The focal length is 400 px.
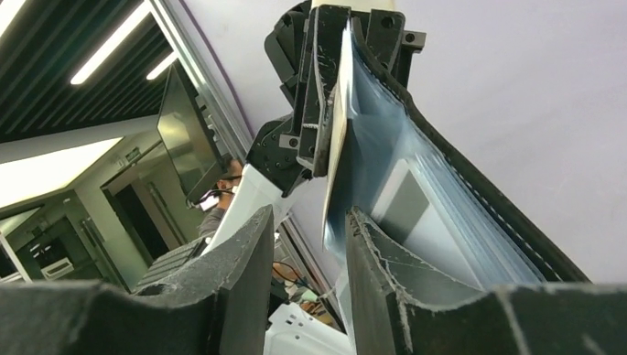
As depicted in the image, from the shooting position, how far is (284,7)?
68.9cm

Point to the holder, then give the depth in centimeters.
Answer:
(422, 185), 13.8 centimeters

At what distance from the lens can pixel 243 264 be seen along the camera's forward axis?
8.9 cm

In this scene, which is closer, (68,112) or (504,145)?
(504,145)

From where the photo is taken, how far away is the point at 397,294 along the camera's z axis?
0.068m

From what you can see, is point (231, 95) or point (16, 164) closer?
point (231, 95)

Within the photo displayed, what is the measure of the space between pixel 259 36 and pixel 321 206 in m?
0.341

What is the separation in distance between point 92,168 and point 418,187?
560.6 cm

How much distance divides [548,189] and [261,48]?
0.543m

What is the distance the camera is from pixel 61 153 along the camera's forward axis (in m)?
4.085

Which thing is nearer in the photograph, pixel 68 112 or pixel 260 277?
pixel 260 277

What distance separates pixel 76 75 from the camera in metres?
3.194

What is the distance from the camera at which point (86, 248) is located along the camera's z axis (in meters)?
5.007

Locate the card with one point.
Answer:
(336, 130)

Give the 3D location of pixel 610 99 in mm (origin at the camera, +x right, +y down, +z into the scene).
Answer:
(409, -108, 538)

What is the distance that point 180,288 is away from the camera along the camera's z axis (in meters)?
0.073

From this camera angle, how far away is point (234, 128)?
2.564 ft

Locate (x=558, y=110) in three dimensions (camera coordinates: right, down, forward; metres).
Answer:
(0.355, -0.098, 0.568)

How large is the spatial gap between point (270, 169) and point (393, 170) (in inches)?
9.81
